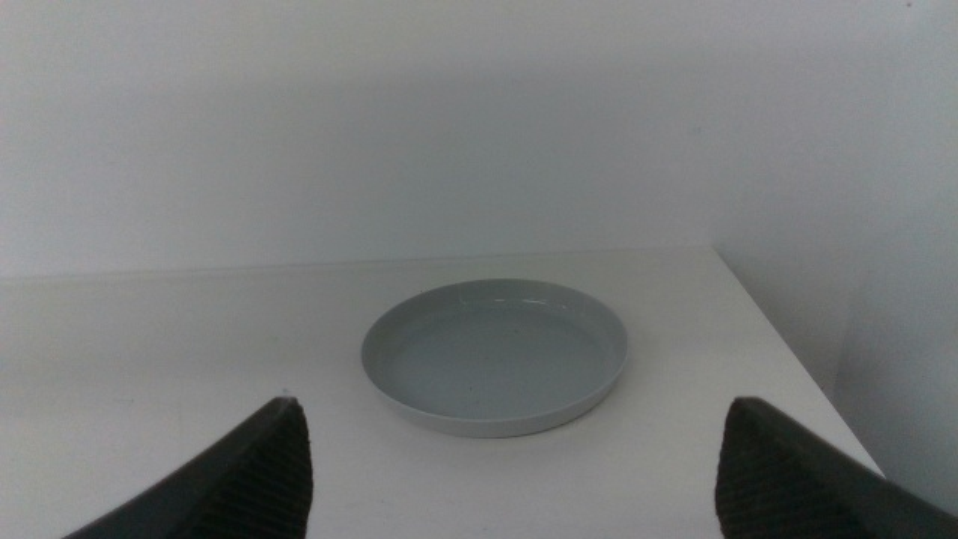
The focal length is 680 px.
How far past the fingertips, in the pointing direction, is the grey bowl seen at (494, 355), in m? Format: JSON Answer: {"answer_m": 0.337}
